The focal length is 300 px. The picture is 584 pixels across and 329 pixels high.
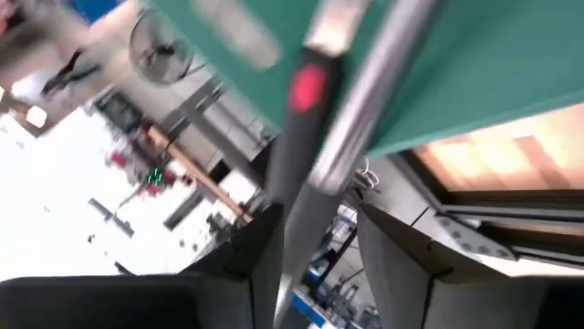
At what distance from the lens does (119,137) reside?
11.194 ft

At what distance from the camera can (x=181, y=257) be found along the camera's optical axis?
3.475m

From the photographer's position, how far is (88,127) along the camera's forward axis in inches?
131.88

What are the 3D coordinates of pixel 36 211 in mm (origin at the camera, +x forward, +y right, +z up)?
(3161, -2797, -474)

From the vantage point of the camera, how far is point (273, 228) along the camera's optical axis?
0.272 feet

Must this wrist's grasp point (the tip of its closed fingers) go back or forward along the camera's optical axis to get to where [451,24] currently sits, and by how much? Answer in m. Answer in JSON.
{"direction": "forward", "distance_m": 0.024}

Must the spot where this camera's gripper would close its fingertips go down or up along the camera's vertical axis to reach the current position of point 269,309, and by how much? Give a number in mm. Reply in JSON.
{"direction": "down", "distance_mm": 19}

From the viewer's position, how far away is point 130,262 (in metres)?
3.352

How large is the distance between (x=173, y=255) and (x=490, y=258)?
3643 mm

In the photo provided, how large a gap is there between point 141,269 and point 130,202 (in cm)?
77.9

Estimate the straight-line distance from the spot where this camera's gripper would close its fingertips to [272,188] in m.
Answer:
0.056

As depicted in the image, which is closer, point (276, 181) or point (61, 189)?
point (276, 181)

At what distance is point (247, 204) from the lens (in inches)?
113.19

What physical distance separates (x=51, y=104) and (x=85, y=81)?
44.1 cm

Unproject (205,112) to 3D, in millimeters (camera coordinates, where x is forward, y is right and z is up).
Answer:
(2571, -773, 477)

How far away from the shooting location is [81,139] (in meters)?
3.325

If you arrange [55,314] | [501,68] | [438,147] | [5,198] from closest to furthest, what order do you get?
[55,314] < [501,68] < [438,147] < [5,198]

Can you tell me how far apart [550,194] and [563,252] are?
0.066m

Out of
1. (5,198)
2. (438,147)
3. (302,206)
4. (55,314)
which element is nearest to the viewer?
(55,314)

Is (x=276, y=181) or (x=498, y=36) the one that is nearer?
(x=498, y=36)

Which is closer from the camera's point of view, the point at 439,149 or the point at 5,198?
the point at 439,149

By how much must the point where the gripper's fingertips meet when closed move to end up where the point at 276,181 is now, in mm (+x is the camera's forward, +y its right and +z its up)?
(47, -19, 12)

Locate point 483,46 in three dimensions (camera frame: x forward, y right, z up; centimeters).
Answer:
(12.3, 7.9, 5.1)

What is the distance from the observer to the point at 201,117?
96.61 inches

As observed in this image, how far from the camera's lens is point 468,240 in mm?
342

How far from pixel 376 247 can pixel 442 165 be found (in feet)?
0.862

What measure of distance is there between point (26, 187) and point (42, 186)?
0.146 meters
